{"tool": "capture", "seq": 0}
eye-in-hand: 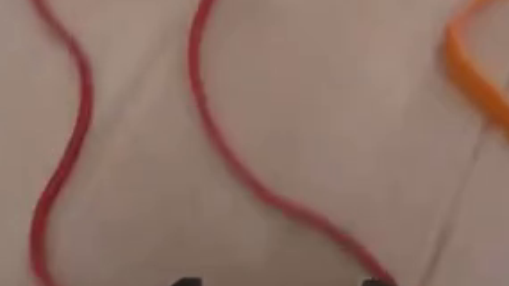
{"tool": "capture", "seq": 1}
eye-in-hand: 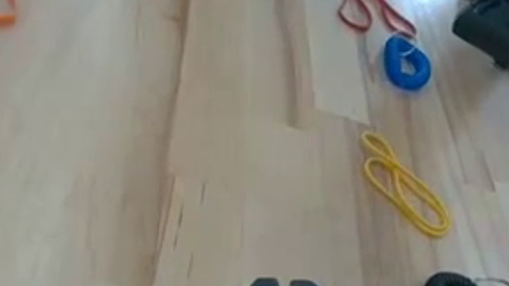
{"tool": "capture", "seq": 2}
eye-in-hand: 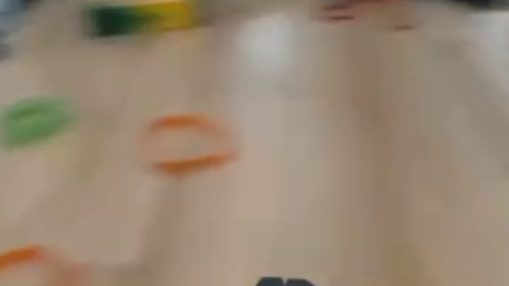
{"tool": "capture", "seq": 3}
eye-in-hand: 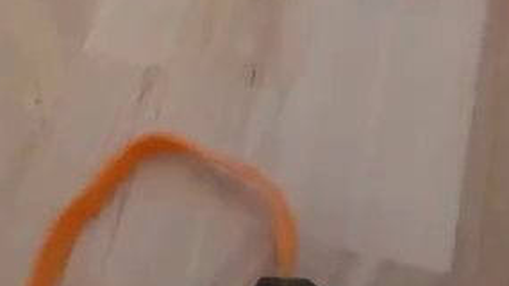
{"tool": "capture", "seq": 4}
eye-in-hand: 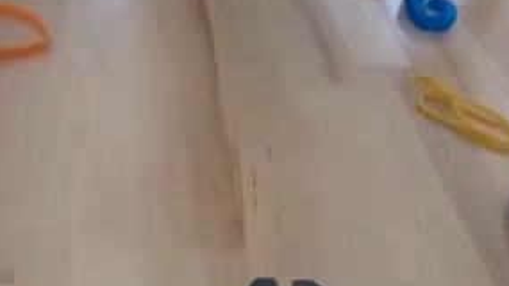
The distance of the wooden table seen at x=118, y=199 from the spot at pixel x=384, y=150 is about 147 mm.
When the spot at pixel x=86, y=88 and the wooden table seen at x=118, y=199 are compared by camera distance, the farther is the spot at pixel x=86, y=88.
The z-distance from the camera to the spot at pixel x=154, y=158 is 285 mm.
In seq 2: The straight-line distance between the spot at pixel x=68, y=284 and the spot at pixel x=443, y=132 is 256 mm.
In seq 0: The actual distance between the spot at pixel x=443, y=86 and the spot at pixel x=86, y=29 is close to 75 mm.
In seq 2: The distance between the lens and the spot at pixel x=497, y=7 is 578 mm.
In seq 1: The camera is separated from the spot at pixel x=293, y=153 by 351 mm.
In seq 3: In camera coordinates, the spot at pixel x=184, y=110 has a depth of 128 mm.
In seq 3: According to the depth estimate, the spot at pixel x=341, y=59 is 131 mm from the camera.
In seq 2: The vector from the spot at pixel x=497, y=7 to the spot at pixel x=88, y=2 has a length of 388 mm.
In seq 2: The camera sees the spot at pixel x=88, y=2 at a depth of 534 mm.
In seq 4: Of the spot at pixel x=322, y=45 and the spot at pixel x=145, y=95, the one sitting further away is the spot at pixel x=322, y=45.
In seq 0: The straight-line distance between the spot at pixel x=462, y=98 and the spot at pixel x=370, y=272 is 41 mm.
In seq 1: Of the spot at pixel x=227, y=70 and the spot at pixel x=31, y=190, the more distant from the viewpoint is the spot at pixel x=227, y=70.
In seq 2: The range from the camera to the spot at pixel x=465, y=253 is 293 mm.
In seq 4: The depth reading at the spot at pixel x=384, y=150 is 319 mm.
